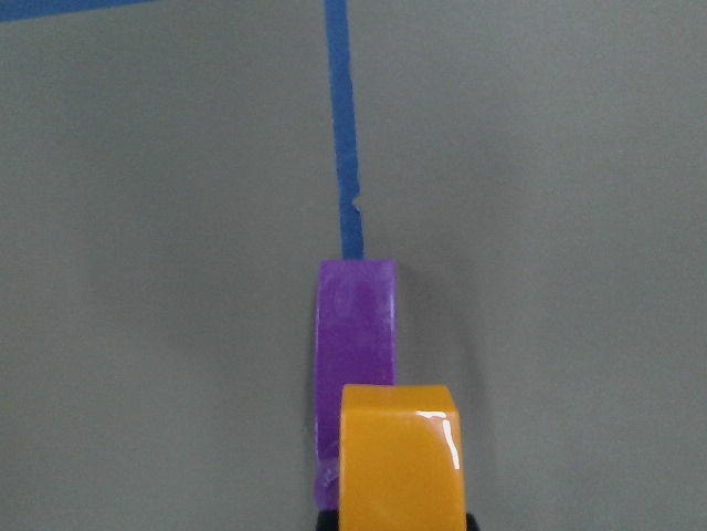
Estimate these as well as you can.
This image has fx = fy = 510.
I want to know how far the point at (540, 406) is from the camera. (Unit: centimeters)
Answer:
approximately 22.4 centimeters
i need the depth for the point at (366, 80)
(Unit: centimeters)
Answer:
approximately 22.7 centimeters
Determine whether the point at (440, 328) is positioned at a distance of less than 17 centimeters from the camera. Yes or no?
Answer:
no
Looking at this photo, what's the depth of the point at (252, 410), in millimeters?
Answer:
approximately 238 millimeters
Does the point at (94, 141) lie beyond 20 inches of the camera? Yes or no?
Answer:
no
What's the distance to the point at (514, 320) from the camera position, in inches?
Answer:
approximately 8.8 inches
